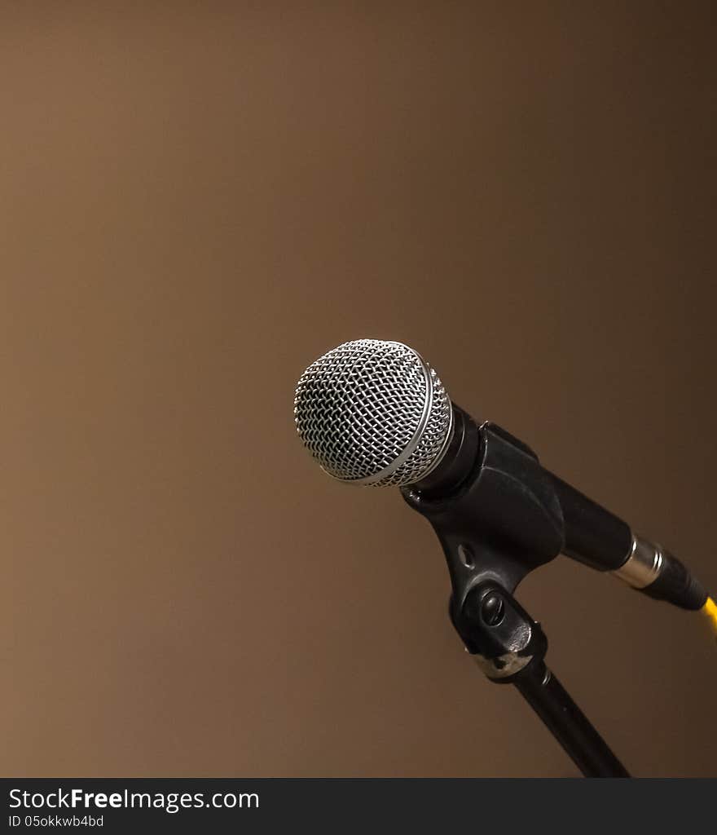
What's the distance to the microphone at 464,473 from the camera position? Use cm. About 53.6 cm.
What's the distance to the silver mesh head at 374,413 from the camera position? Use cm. About 51.7 cm.
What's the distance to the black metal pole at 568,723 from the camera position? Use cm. About 57.1 cm.
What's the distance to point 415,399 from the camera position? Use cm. About 52.5 cm.
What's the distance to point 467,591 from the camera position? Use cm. About 54.6 cm.
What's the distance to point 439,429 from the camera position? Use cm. About 52.4 cm.
